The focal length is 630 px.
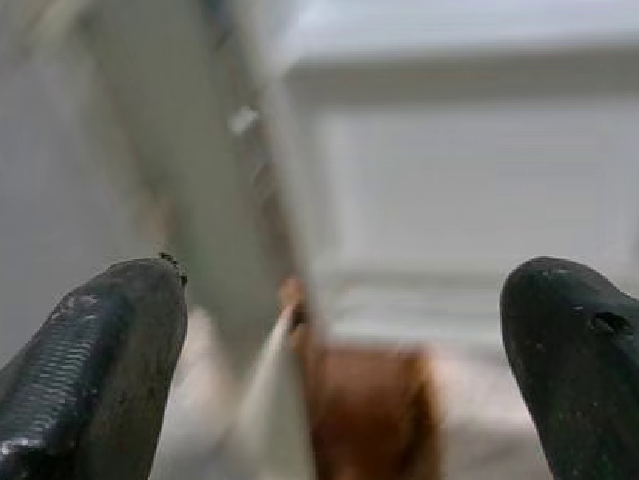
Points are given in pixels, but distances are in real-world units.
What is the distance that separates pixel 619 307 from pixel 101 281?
6.6cm

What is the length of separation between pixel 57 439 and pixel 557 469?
0.064 metres

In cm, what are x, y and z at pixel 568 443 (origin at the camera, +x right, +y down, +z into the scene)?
(3.2, 2.7, 8.2)

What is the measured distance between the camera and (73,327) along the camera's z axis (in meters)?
0.071

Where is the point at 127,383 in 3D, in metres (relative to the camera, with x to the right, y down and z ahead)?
(-0.023, 0.017, 0.074)

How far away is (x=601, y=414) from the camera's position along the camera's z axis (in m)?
0.074

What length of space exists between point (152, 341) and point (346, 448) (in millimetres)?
812

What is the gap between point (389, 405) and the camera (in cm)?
82.1

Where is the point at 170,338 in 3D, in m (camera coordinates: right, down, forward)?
(-0.023, 0.015, 0.096)

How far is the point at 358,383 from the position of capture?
0.823m

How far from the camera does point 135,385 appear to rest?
0.252 ft

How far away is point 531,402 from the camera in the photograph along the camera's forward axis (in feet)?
0.311

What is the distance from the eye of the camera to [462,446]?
0.909 m

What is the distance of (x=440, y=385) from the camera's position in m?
0.968

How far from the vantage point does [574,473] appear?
0.265 feet
